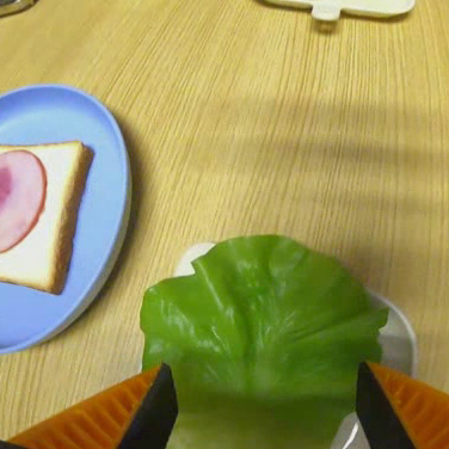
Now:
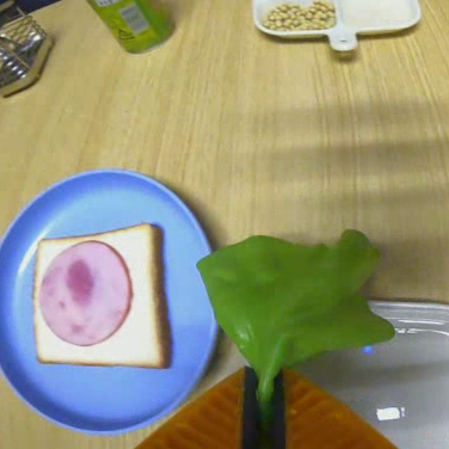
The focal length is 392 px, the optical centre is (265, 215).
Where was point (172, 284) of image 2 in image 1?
[85, 206]
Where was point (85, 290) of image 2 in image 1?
[1, 198]
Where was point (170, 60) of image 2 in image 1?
[156, 5]
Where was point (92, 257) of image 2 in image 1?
[18, 166]
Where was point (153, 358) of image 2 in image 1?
[45, 280]
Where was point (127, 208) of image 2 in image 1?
[65, 124]
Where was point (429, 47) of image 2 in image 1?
[413, 37]
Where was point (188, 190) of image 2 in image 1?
[129, 119]
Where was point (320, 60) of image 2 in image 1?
[299, 28]
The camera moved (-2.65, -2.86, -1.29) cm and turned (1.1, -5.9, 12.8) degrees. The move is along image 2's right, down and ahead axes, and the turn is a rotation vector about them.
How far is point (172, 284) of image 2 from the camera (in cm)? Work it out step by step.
In image 1: (85, 206)
Lens distortion: too large to triangulate
Estimated depth ≈ 24.9 cm
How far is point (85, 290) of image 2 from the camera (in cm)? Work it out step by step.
In image 1: (1, 198)
Lens distortion: too large to triangulate
Estimated depth ≈ 24.2 cm
